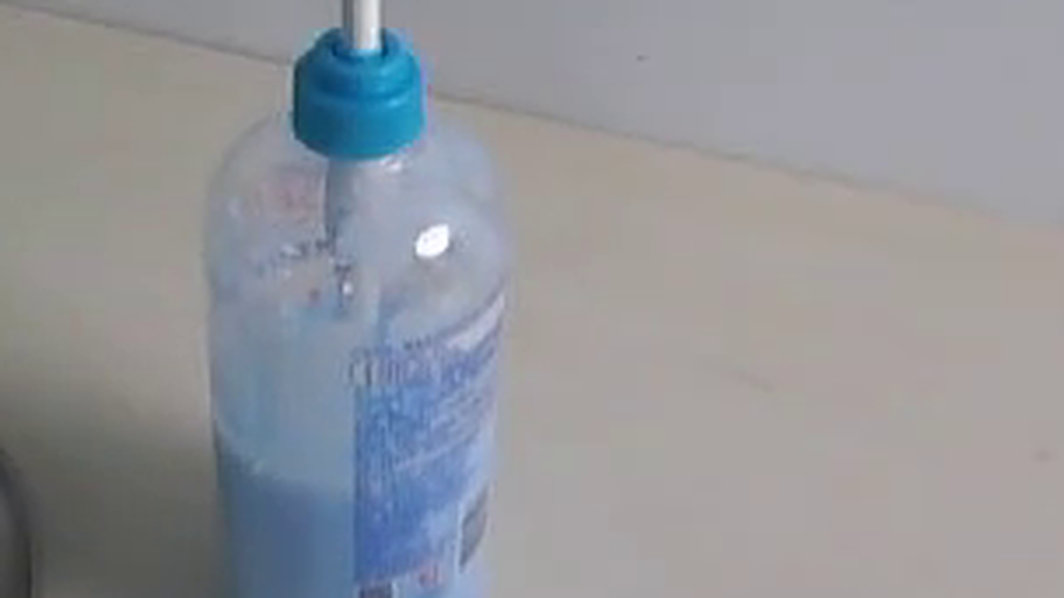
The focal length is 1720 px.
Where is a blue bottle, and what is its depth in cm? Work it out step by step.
Location: (355, 428)
Opposite edges: (210, 298), (507, 279)
Apparent size = √((507 − 210)² + (298 − 279)²) = 298 px
Physical size ≈ 8.2 cm
Depth = focal length × physical size / apparent size = 1720 × 8.2 / 298 = 47.3 cm
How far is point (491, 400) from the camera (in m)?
0.513
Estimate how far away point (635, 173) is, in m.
0.778
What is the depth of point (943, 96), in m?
0.739
